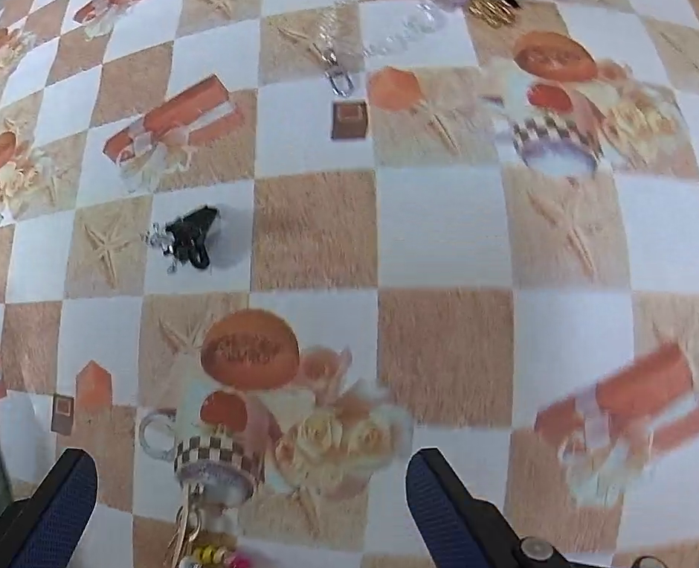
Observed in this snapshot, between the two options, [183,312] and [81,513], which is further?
[183,312]

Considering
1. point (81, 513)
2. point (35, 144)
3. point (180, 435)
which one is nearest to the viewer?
point (81, 513)

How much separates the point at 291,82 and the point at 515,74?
0.13 m

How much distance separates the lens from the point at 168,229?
235mm

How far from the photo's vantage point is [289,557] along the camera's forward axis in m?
0.20

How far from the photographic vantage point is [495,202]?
0.22m

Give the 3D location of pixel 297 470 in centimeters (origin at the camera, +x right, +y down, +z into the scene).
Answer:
(-2.4, 9.1, 21.1)

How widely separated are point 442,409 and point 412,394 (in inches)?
0.63

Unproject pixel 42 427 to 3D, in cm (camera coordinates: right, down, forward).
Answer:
(-19.8, 9.2, 24.0)

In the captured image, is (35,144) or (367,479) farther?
(35,144)

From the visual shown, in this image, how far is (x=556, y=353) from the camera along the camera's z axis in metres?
0.20

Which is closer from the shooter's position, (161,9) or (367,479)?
(367,479)

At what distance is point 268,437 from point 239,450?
1.8 cm

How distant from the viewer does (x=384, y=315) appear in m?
0.22

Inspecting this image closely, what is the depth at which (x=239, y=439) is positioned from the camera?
218 millimetres

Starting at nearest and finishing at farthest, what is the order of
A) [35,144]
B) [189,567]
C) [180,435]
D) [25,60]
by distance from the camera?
[189,567] < [180,435] < [35,144] < [25,60]

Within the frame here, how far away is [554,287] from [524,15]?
17.5 cm

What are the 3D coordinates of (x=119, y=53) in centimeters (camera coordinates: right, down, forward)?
(-16.7, -18.7, 29.3)

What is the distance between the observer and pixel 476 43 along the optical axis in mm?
243

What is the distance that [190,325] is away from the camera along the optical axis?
23.6 cm

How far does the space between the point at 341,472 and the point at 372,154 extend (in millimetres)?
162

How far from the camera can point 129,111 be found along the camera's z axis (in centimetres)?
27.8

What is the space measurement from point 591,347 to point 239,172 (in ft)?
0.68
